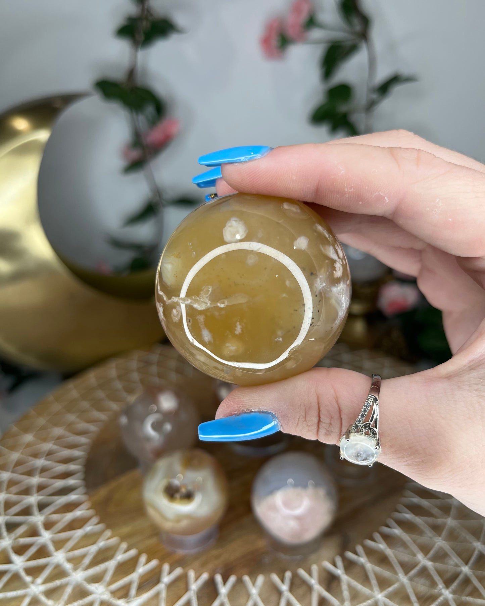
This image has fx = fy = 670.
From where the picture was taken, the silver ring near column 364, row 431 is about 18 centimetres away.
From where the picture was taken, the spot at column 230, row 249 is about 18 centimetres away.
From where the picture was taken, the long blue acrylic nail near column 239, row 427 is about 19 centimetres away.
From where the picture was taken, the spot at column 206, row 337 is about 19 centimetres away.
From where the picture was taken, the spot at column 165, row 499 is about 26 centimetres away.
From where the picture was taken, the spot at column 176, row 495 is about 26 centimetres away.
